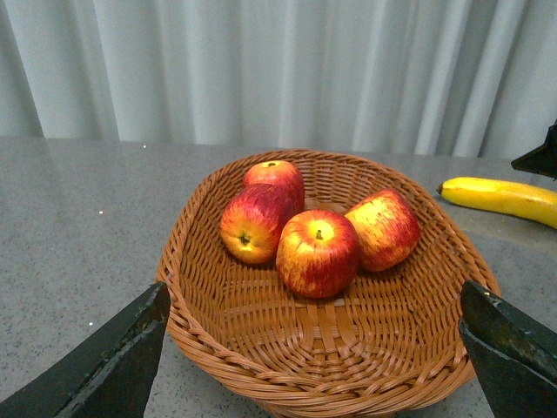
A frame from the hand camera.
**Question:** The brown wicker basket at <209, 347> — how far ahead of the fingertips along the approach axis (cm)? Number only.
**Answer:** 4.6

**Question:** From the wrist camera's point of view, how high or low is the brown wicker basket at <209, 347> relative to the gripper's aim (cm)? Number only. Count up as positive.
**Answer:** -8.3

**Question:** Say whether the arm needs to shift left or right to align with the brown wicker basket at <209, 347>.
**Answer:** left

